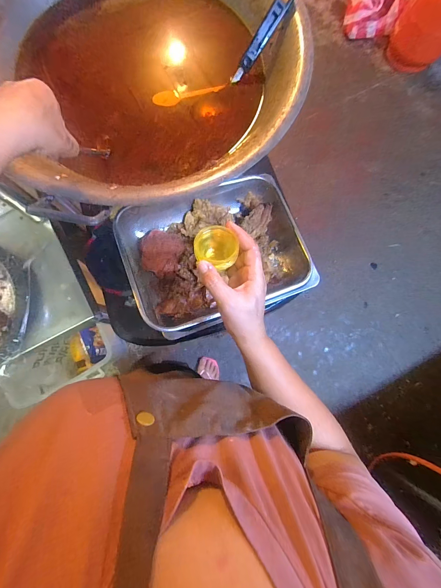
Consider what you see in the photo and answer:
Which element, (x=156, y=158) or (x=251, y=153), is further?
(x=156, y=158)

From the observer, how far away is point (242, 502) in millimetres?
199

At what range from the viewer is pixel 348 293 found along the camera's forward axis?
1.306 meters

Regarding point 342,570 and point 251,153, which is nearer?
point 342,570

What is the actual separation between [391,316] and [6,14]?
5.086ft

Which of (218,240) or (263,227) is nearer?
(218,240)

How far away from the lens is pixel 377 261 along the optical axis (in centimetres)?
134.1

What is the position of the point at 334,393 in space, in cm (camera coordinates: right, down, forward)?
(49.9, 43.6, 122.0)

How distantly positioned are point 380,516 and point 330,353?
1.080 m

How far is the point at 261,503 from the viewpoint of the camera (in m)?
0.202

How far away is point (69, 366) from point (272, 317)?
0.828 m

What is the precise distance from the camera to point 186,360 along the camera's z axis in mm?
1218

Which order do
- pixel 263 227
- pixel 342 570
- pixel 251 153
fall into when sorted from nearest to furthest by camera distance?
pixel 342 570 → pixel 251 153 → pixel 263 227

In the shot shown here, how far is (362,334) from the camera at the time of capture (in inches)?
49.77

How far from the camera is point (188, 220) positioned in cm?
56.8

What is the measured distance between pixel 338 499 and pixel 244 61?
62.7 centimetres

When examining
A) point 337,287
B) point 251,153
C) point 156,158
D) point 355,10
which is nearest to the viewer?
point 251,153

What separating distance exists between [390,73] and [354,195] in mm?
1090

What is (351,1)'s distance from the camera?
1.657 metres

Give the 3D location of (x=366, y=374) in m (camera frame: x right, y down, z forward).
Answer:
(0.645, 0.355, 1.234)

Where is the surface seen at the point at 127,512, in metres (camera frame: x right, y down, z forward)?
(-0.056, 0.131, 0.167)

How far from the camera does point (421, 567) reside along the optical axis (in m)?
0.187

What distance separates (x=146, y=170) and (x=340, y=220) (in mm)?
1325
